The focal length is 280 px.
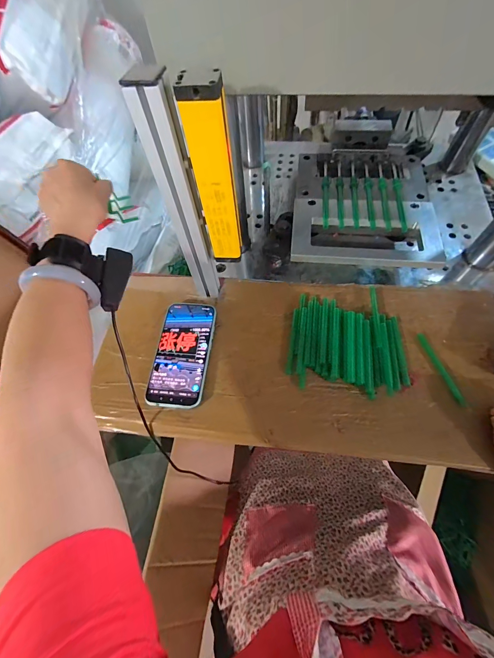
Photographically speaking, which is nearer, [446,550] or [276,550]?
[276,550]

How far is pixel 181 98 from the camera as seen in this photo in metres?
0.222

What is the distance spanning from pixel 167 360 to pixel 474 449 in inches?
15.87

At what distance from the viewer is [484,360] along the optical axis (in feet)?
1.271

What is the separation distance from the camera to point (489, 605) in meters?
0.900

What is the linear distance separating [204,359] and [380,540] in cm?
39.1

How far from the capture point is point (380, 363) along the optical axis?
38.6 cm

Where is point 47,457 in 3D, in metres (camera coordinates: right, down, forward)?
(-0.139, 0.090, 0.201)

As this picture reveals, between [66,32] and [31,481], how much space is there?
116.3 centimetres

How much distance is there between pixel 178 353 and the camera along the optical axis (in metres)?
0.408

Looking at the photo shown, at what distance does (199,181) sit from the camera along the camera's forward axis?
28.2 cm

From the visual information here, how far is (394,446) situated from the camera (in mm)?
344

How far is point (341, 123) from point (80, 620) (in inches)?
26.92

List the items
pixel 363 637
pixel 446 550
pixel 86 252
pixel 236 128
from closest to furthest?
pixel 363 637, pixel 86 252, pixel 236 128, pixel 446 550

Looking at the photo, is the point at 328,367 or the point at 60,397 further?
the point at 328,367

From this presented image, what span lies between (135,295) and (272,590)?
1.486 ft

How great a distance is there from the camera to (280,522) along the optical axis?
505 millimetres

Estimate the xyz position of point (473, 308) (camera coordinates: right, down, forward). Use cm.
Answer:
(33.9, -3.1, 41.8)

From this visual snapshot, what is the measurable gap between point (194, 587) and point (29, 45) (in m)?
1.287

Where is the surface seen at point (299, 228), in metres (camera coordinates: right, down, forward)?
(0.085, -0.161, 0.449)

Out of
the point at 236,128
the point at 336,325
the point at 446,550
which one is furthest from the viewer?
the point at 446,550

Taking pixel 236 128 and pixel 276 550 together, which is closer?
pixel 236 128

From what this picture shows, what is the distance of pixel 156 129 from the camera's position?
0.790 feet
